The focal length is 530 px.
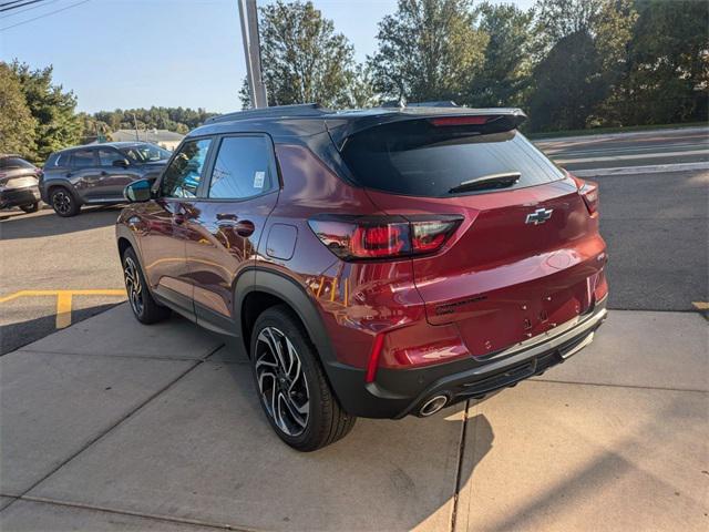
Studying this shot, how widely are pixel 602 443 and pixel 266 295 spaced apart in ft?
6.40

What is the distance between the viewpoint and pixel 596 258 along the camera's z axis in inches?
111

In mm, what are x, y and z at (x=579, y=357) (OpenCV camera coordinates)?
(1588, 644, 3709)

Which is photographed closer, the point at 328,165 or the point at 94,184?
the point at 328,165

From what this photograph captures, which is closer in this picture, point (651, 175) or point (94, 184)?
point (651, 175)

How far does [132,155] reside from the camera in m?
12.8

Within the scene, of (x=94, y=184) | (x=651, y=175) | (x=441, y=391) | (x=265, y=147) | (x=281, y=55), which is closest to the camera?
(x=441, y=391)

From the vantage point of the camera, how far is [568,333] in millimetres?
2650

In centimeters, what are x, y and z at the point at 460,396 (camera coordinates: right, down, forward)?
(48, 59, 237)

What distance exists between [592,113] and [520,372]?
122 feet

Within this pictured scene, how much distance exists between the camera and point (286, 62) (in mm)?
39125

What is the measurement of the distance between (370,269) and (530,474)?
1325 millimetres

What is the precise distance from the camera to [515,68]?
135 feet

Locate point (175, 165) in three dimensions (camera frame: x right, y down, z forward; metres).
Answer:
(-1.42, -0.79, 4.17)

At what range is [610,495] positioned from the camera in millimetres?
2387

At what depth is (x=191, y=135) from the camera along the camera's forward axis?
3941 millimetres

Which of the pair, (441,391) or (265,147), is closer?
(441,391)

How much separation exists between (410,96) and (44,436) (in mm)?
41284

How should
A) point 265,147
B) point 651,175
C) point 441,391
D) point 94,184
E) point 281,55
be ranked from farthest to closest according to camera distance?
1. point 281,55
2. point 94,184
3. point 651,175
4. point 265,147
5. point 441,391

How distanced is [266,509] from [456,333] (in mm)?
1230

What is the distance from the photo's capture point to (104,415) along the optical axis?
3471mm

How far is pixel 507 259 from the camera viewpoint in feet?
7.92

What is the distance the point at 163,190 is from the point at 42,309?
8.99 ft
